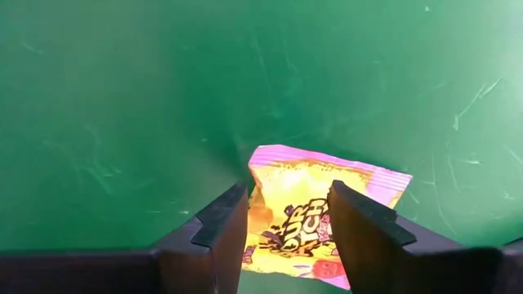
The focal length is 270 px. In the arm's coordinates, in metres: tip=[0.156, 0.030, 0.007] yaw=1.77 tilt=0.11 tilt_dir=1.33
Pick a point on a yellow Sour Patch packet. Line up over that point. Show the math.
Yellow Sour Patch packet: at (315, 220)
Where the gripper would land: (289, 184)
Offset right in the image ≈ 0.013 m
Offset up in the image ≈ -0.021 m
Image right, in the arm's axes = (cos(yaw), sin(yaw)) = (cos(1.77), sin(1.77)) = (-0.198, 0.980)
Image up, in the arm's axes = (-sin(yaw), cos(yaw)) = (-0.980, -0.198)
Move = offset right · image right + offset up · image up = 0.013 · (-0.198, 0.980) + (-0.021) · (-0.980, -0.198) = (0.018, 0.017) m
Goal = tip + move = (0.156, 0.030) + (0.018, 0.017) = (0.174, 0.047) m
Distance to move = √(0.018² + 0.017²) = 0.025 m
Lined up to begin with (within 0.02 m)? 0.025 ≥ 0.02, so no
